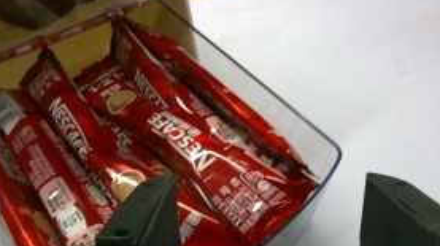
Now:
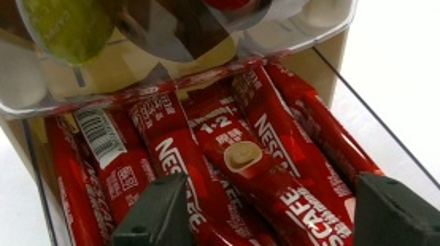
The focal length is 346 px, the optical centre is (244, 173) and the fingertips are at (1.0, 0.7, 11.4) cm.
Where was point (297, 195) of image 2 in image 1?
[160, 116]
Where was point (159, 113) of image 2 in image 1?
[48, 82]
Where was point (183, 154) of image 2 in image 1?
[71, 108]
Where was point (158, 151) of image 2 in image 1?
[50, 110]
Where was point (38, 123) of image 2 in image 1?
out of view
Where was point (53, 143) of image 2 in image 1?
out of view
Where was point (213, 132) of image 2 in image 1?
[98, 90]
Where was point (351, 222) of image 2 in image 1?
[211, 132]
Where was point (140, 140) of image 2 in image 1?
[38, 108]
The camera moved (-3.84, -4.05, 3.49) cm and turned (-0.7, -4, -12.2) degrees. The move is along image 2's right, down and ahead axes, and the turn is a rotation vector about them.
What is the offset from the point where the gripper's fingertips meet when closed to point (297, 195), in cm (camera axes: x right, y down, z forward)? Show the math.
Same point in image 1: (160, 116)
Lens distortion: small
Without the rotation = (160, 116) rotated by (0.7, 4, 12.2) degrees = (199, 99)
Shift in x = 199 - 297 = -98 px
Pixels from centre = 199 - 244 = -45 px
Depth = (focal length * move right - pixels from centre * move ahead) / shift = (346 * (-3.84) - (-45) * 3.49) / (-98) = (-1328.64 - (-157.05)) / (-98) = -1171.59 / (-98) = 12.0 cm
Right of the camera = (x - centre x) * depth / focal length = (297 - 244) * 12.0 / 346 = 1.8 cm
Down from the camera = (y - centre y) * depth / focal length = (195 - 173) * 12.0 / 346 = 0.8 cm
Offset = (right, down, depth) - fingertips = (1.8, 0.8, 12.0) - (1.0, 0.7, 11.4) = (0.8, 0.1, 0.6) cm
Between the fingers? maybe
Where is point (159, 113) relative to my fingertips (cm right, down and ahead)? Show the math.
Same point in image 1: (48, 82)
Lens distortion: small
Without the rotation = (48, 82) rotated by (0.7, 4, 12.2) degrees = (101, 45)
Shift in y = 45 - 113 = -68 px
Pixels from centre = 45 - 173 = -128 px
Depth = (focal length * move down - pixels from centre * move ahead) / shift = (346 * (-4.05) - (-128) * 3.49) / (-68) = (-1401.3 - (-446.72)) / (-68) = -954.58 / (-68) = 14.0 cm
Right of the camera = (x - centre x) * depth / focal length = (159 - 244) * 14.0 / 346 = -3.4 cm
Down from the camera = (y - centre y) * depth / focal length = (113 - 173) * 14.0 / 346 = -2.4 cm
Offset = (right, down, depth) - fingertips = (-3.4, -2.4, 14.0) - (1.0, 0.7, 11.4) = (-4.4, -3.1, 2.6) cm
Between the fingers? no
